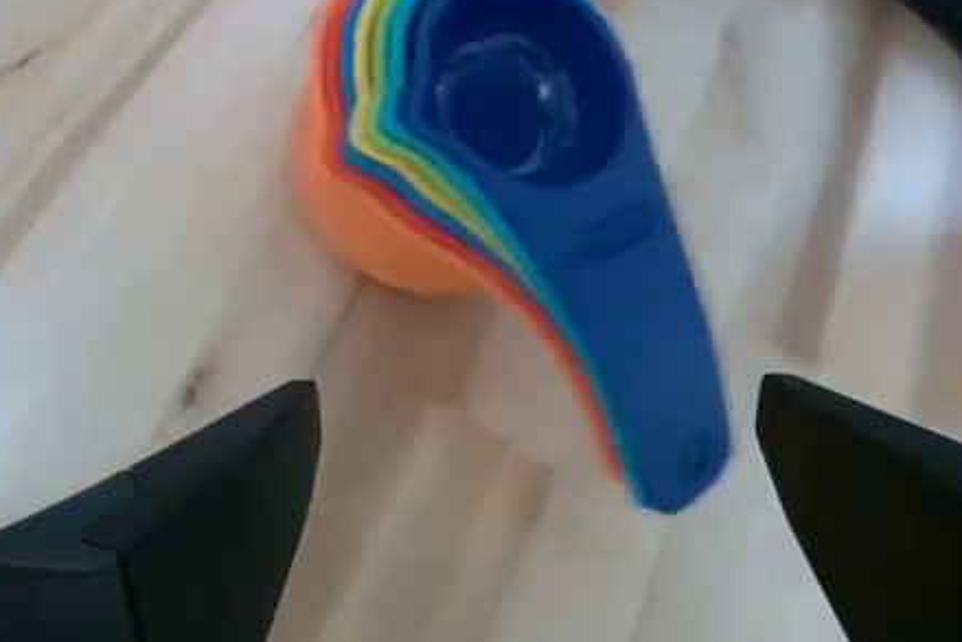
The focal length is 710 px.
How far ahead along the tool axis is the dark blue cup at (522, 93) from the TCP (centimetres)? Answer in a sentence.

Depth-wise, along the approach, the dark blue cup at (522, 93) lies in front of the fingers by 7.6 centimetres.

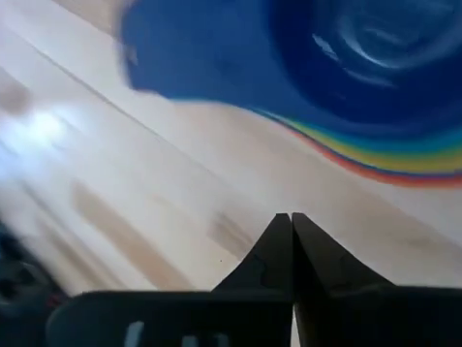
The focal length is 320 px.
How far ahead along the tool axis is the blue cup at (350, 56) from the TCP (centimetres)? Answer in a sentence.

Depth-wise, along the approach, the blue cup at (350, 56) lies in front of the fingers by 4.4 centimetres.

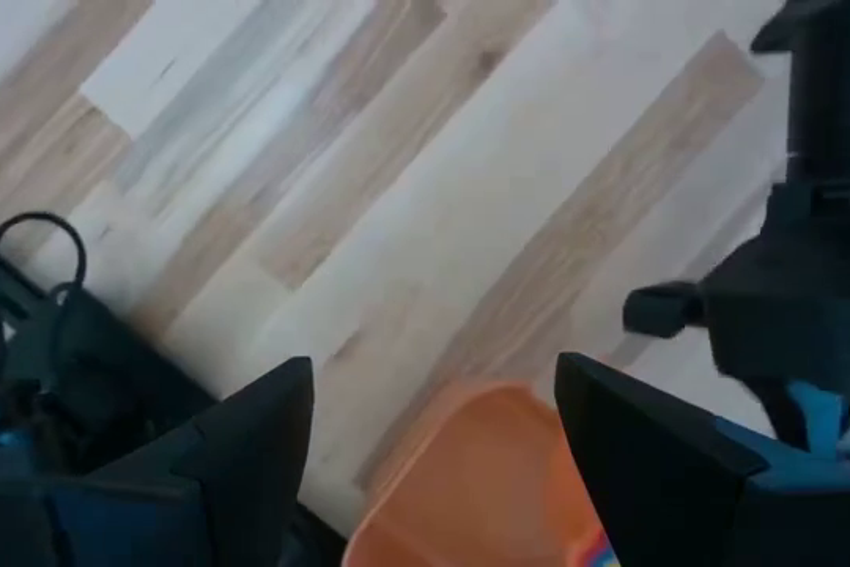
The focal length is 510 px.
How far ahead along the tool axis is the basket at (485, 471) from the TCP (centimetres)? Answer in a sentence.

Depth-wise, along the approach, the basket at (485, 471) lies in front of the fingers by 17.4 centimetres.

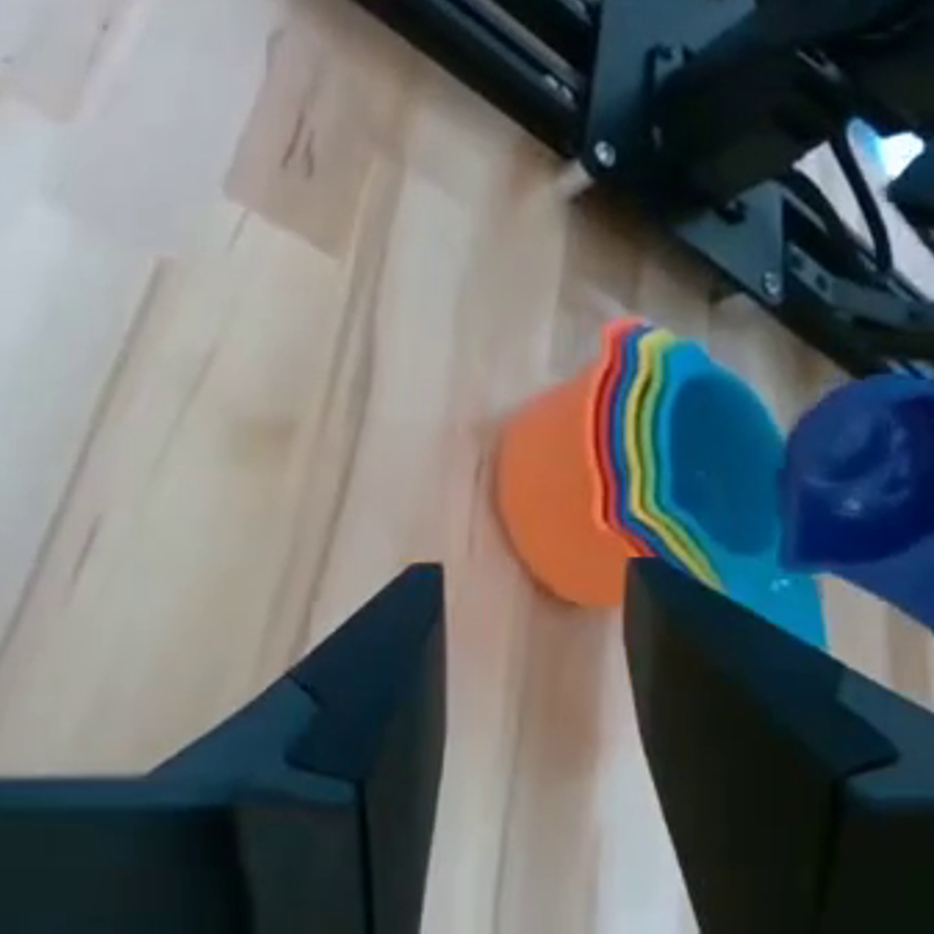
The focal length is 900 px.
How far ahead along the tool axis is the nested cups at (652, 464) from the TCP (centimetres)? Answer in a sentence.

Depth-wise, along the approach, the nested cups at (652, 464) lies in front of the fingers by 14.1 centimetres.

